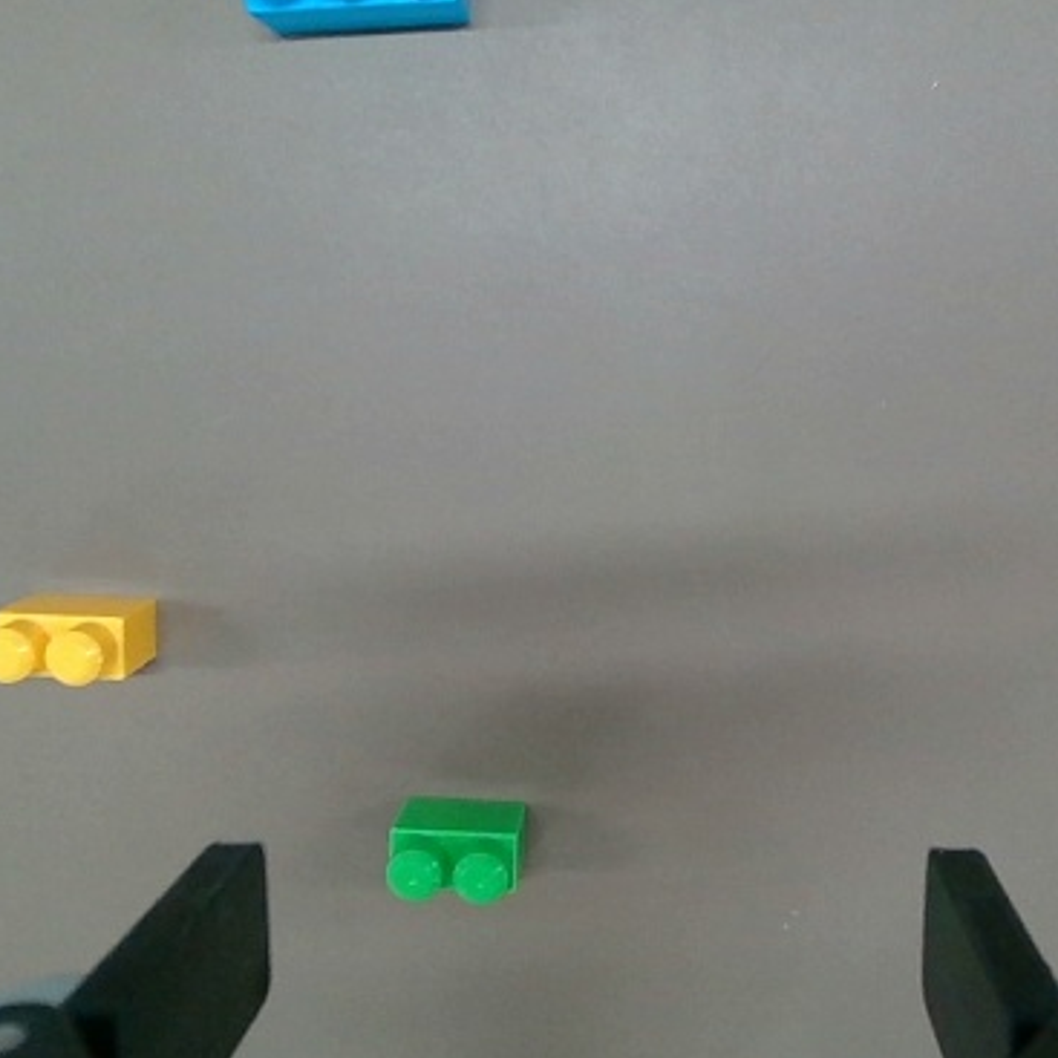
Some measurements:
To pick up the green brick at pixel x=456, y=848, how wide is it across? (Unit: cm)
roughly 6.4 cm
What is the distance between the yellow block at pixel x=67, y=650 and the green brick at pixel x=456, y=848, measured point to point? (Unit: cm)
About 20.4 cm, straight-line.
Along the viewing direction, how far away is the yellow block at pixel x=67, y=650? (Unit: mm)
515 mm.
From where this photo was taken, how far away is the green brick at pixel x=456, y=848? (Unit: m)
Approximately 0.541 m.
